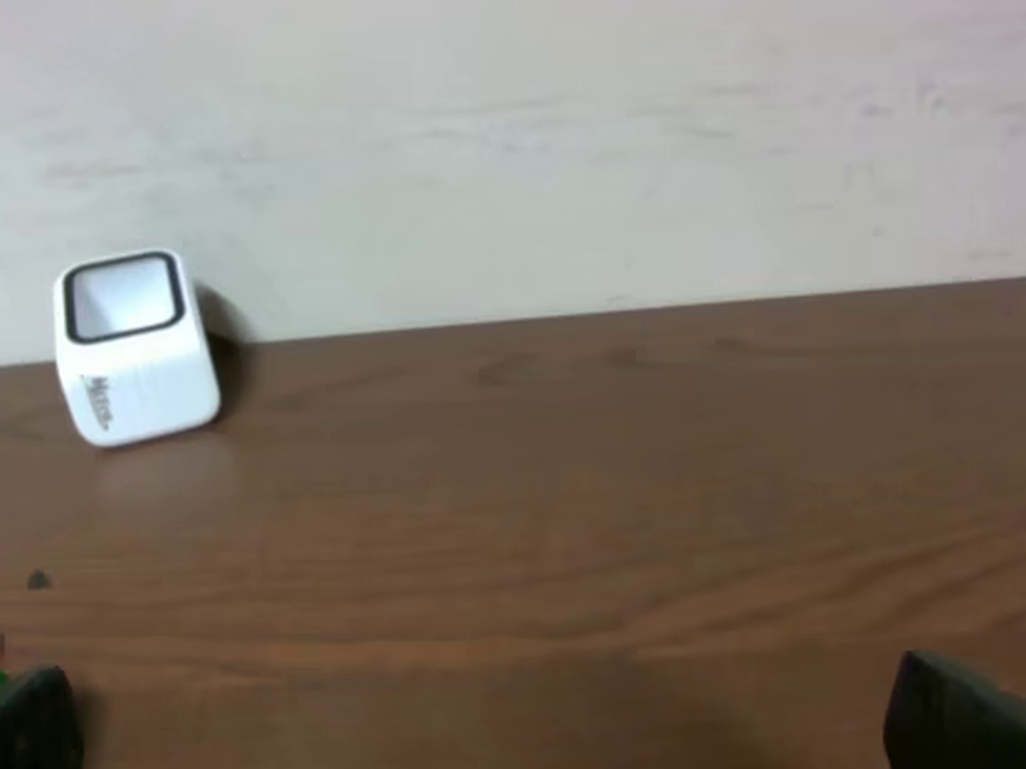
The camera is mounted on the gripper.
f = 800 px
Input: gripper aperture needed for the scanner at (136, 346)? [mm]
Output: Approx. 86 mm.
